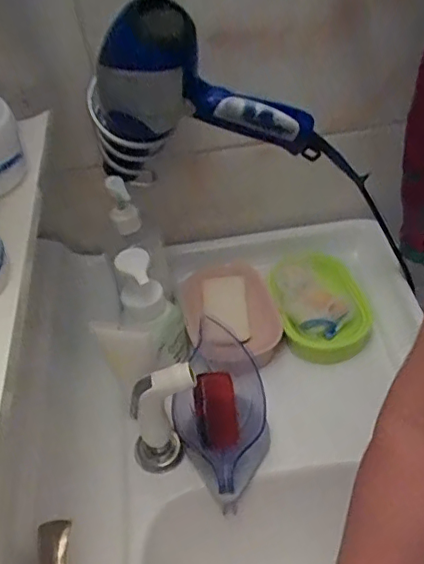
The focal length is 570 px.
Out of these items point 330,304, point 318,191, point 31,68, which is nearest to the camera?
point 31,68

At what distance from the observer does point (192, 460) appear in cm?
59.9

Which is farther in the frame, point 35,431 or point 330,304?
point 330,304

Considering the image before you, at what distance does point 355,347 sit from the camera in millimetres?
655

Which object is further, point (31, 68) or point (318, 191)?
point (318, 191)

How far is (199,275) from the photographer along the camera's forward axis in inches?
29.00

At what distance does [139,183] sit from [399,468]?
393 millimetres

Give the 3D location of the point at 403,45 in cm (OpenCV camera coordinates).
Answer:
(21.8, -26.8, 64.4)

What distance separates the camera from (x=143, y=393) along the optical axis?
51.4 centimetres

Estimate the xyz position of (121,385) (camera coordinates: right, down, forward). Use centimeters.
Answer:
(-10.0, 11.4, 62.6)

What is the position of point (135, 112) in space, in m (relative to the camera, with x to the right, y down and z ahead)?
(-0.066, -0.147, 0.500)

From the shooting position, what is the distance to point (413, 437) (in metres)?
0.388

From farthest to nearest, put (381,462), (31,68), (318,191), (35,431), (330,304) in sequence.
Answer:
(318,191), (330,304), (35,431), (31,68), (381,462)

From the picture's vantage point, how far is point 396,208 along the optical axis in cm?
73.0

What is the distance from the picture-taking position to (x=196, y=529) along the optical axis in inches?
22.44

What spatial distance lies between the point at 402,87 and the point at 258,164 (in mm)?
191

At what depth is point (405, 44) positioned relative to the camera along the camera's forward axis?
64.4cm

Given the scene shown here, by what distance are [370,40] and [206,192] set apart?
24.8 centimetres

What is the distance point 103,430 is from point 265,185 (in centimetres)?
36.5

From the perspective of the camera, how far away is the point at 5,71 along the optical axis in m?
0.427

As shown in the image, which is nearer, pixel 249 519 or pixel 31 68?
pixel 31 68

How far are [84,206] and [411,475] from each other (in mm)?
494

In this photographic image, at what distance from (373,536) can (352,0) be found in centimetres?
52.2
